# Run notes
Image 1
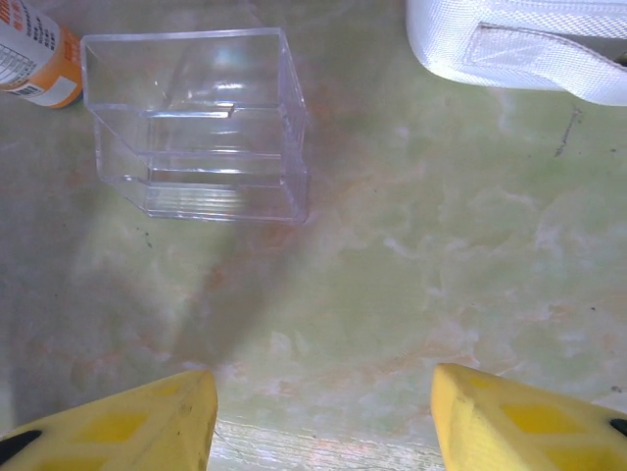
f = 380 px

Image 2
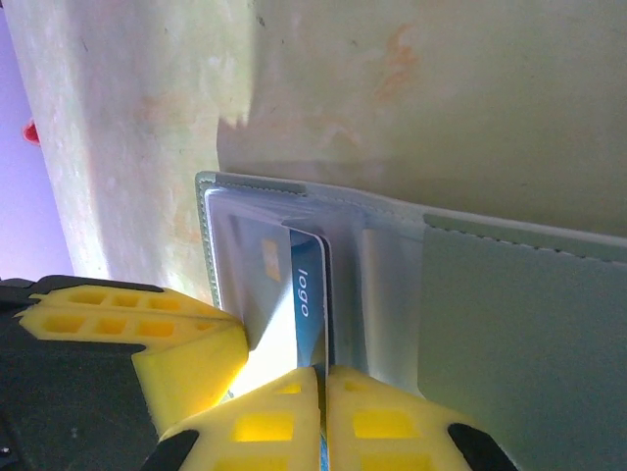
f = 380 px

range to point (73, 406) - 3.7 inches
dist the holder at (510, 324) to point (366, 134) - 2.0 inches
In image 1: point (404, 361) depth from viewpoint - 8.4 inches
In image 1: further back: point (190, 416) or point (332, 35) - Point (332, 35)
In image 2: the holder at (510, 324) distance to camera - 2.9 inches
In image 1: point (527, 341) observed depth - 7.9 inches
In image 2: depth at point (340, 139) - 3.8 inches
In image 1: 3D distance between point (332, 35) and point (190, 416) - 8.5 inches
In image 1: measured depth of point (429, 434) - 8.2 inches
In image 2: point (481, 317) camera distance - 3.1 inches
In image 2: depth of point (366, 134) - 3.5 inches
